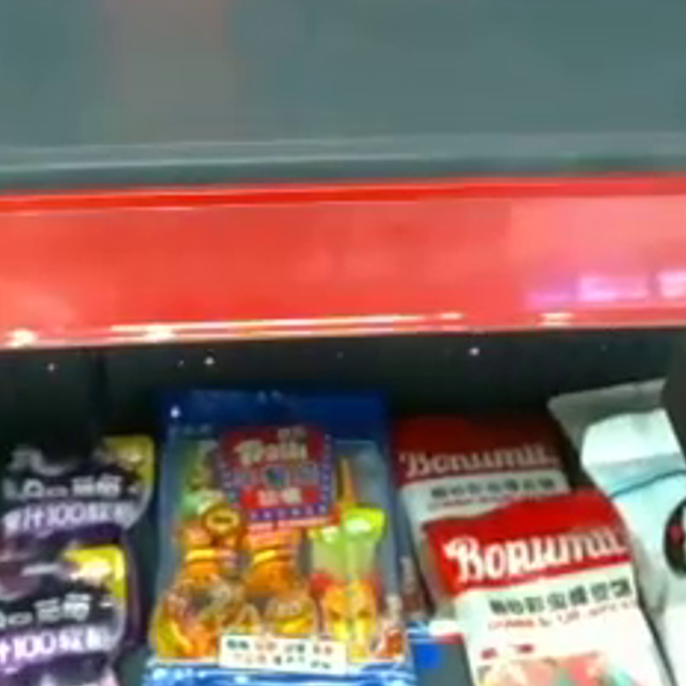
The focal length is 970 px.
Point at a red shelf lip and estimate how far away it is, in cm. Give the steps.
Location: (465, 249)
Endpoints: (549, 180), (553, 327)
Size in the image = √((553 - 549)² + (327 - 180)²) = 147 px
Real size ≈ 3.9 cm
Depth = focal length · real size / size in the image = 970 · 3.9 / 147 = 25.7 cm
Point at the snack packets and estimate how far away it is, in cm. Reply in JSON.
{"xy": [273, 560], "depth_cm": 61.1}
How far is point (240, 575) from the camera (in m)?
0.604
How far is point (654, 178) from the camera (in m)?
0.247
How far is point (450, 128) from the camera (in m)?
0.256
